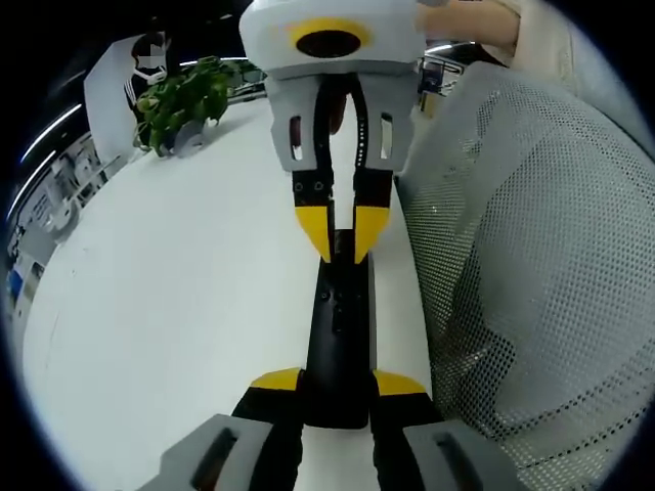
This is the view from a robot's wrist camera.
farther from viewpoint the surface at (175, 214) vs the surface at (279, 306): The surface at (175, 214)
deeper object, the surface at (401, 359) vs the surface at (430, 335): The surface at (430, 335)
farther object (the surface at (193, 359) | the surface at (264, 127)): The surface at (264, 127)
